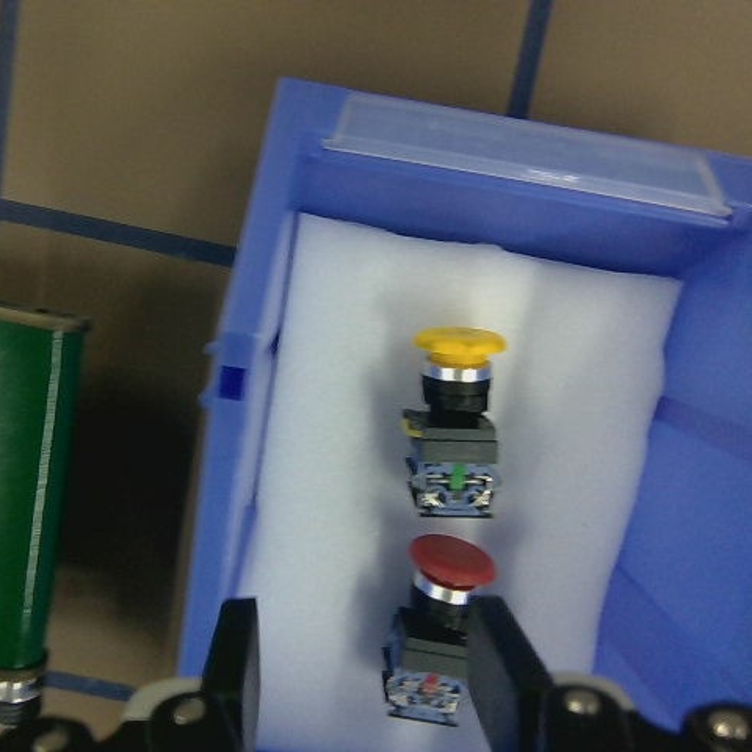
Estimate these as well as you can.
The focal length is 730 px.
the red button at (x=450, y=563) lateral offset from jaws = 50 mm to the right
the red button at (x=450, y=563) distance along gripper axis = 155 mm
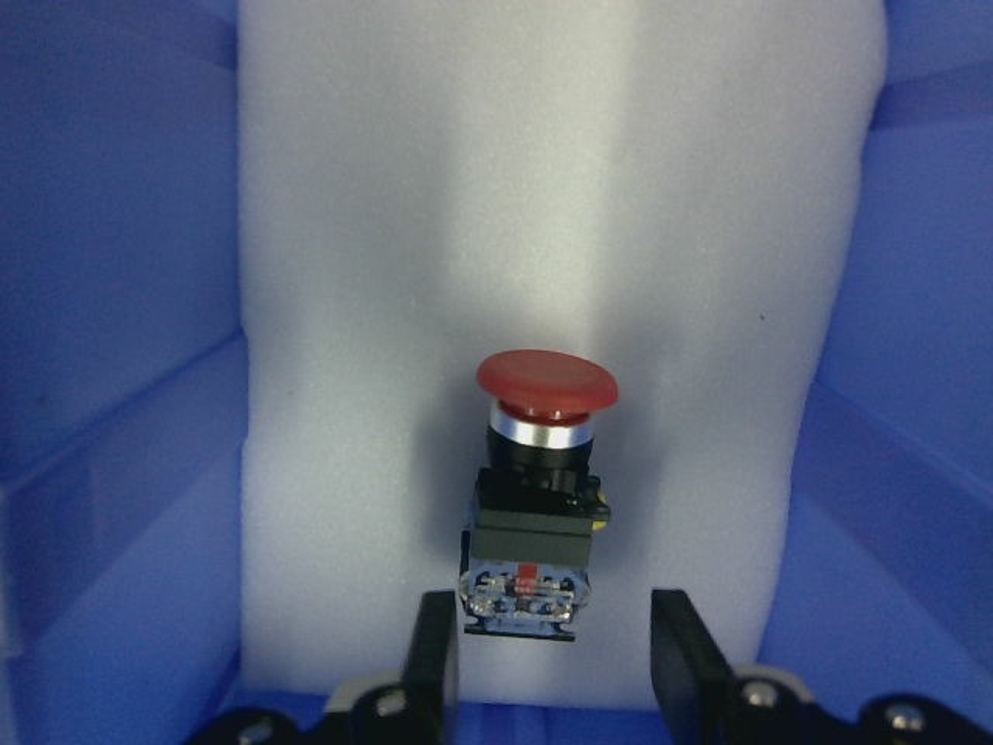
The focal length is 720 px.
the red button at (x=546, y=387) distance along gripper axis = 37 mm
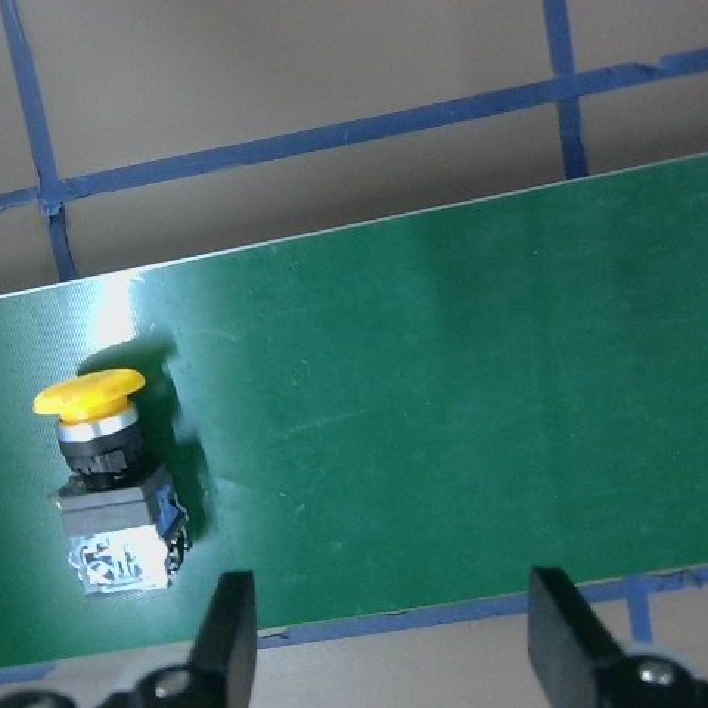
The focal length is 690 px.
the yellow button at (x=92, y=397) distance along gripper axis = 91 mm
